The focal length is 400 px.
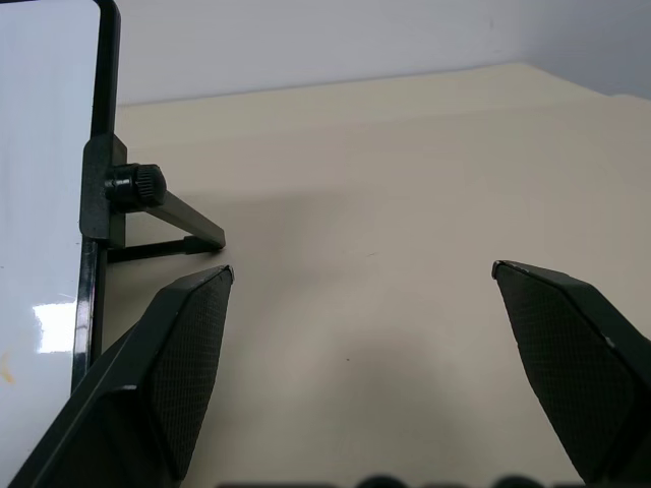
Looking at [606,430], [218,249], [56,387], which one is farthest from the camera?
[218,249]

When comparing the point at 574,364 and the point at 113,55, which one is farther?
the point at 113,55

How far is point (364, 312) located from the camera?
0.20 metres

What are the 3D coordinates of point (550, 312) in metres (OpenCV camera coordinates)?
(0.045, 0.014, 0.078)

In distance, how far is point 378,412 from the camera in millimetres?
152

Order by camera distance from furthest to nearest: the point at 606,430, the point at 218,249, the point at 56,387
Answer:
the point at 218,249 > the point at 56,387 > the point at 606,430

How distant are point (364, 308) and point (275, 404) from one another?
6.4cm

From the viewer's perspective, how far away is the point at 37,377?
116 mm

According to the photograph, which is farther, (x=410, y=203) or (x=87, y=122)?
(x=410, y=203)

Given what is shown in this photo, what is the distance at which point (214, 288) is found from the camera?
9.0 cm

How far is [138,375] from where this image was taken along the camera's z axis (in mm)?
59

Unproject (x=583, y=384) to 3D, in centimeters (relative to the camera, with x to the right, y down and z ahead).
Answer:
(4.6, 2.5, 6.9)

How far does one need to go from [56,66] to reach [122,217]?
69mm

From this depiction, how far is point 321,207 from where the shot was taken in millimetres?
268

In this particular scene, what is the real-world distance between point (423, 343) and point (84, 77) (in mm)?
173

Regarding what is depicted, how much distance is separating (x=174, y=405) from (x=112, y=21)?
15.6cm

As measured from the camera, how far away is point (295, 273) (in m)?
0.22

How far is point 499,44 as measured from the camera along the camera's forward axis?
19.44 inches

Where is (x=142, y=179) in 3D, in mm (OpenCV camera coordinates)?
(-59, -21, 131)

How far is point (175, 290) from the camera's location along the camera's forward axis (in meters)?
0.08

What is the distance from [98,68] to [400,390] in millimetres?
170

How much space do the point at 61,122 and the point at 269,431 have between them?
13.7 centimetres
